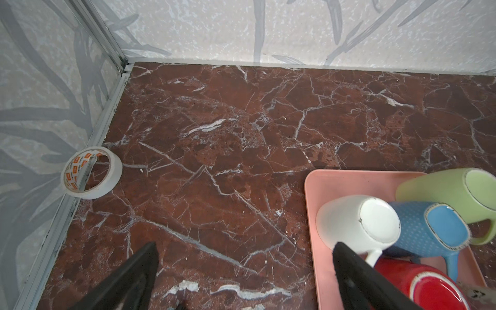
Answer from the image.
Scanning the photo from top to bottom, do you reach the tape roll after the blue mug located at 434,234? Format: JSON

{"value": "no"}

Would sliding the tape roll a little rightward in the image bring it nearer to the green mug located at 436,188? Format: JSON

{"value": "yes"}

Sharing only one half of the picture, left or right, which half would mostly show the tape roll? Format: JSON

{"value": "left"}

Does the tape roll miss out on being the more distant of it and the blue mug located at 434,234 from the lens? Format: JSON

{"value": "no"}

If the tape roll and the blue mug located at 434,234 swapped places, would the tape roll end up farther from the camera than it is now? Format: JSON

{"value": "no"}

